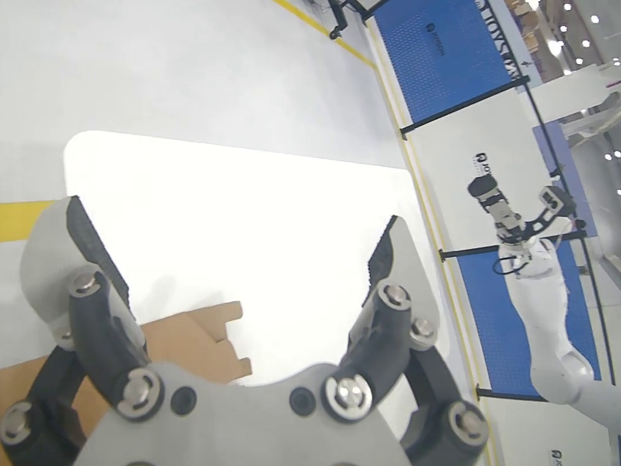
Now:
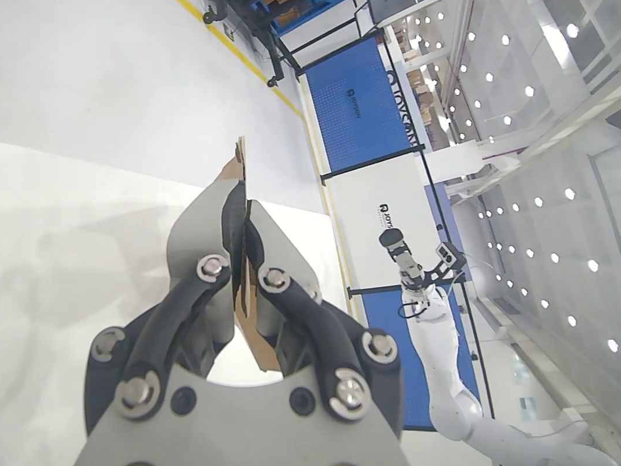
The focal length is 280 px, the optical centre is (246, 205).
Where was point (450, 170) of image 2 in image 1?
[566, 104]
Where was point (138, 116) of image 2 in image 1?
[202, 95]
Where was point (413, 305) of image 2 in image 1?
[511, 259]
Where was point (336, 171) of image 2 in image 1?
[420, 122]
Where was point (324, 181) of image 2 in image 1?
[405, 135]
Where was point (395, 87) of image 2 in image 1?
[486, 13]
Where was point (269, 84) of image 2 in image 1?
[332, 36]
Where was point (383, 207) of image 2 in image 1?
[480, 156]
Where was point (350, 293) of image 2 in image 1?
[443, 256]
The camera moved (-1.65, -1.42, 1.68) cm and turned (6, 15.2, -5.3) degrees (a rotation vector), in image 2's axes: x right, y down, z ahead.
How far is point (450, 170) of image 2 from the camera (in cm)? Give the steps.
In image 1: (566, 104)
Lens distortion: too large to triangulate
Estimated depth ~ 431.9 cm
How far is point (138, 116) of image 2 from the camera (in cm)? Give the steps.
In image 1: (202, 95)
Lens distortion: small
With the camera's turn undone = (202, 95) rotated by (-6, -15.2, 5.3) degrees = (134, 114)
Disparity in x = 134 - 138 = -4 px, too small to triangulate
Estimated depth ~ 118.4 cm
